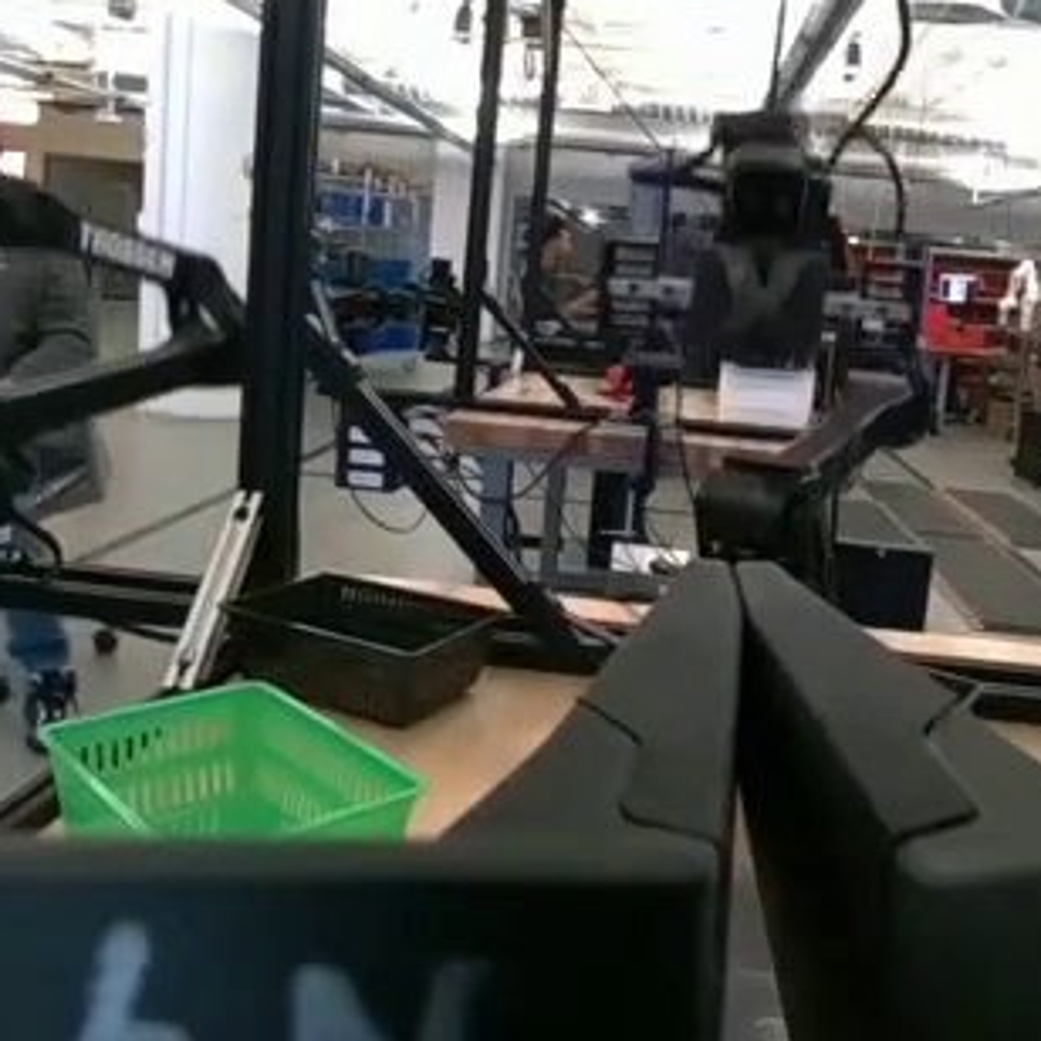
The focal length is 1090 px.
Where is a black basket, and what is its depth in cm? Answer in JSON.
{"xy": [373, 650], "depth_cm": 68.0}
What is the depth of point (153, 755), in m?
0.532
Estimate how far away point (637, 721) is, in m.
0.070
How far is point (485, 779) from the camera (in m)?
0.620
